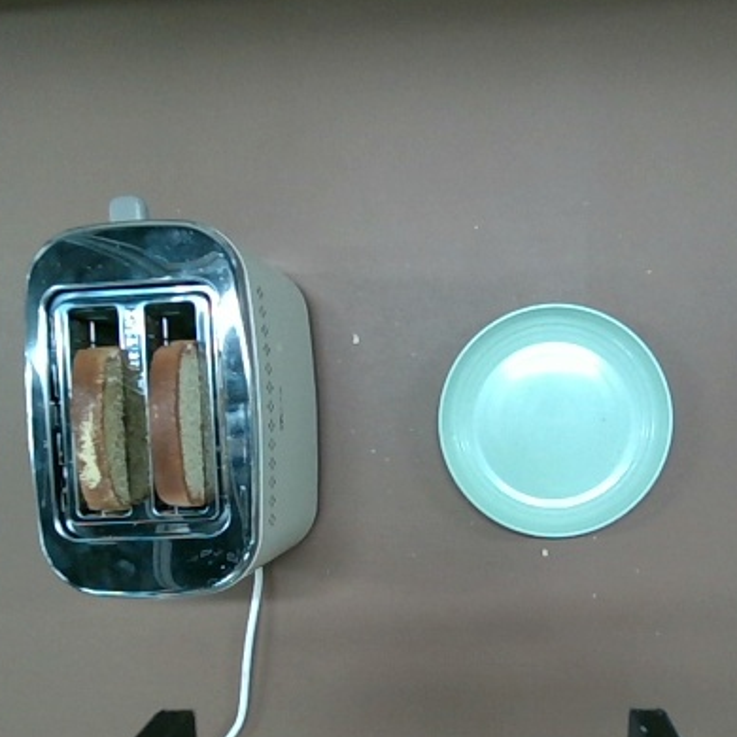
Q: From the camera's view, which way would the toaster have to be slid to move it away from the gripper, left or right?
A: left
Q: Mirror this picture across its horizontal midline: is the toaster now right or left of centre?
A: left
